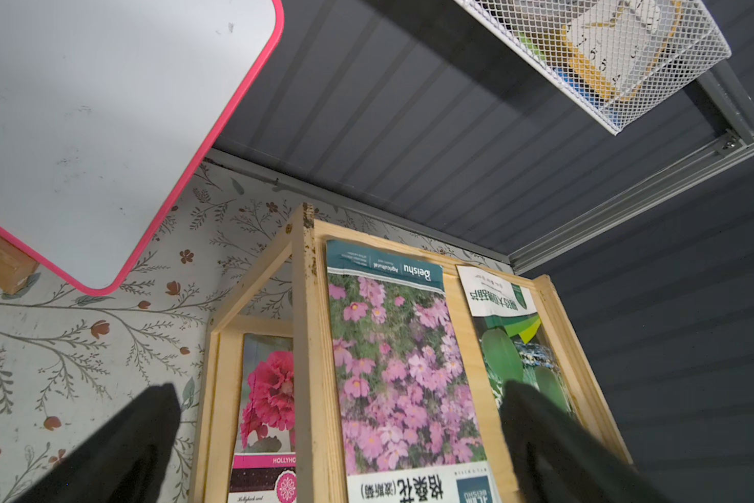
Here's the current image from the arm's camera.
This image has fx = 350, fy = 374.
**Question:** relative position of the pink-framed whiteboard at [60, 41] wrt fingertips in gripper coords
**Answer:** Left: 196 mm, up: 75 mm, forward: 208 mm.

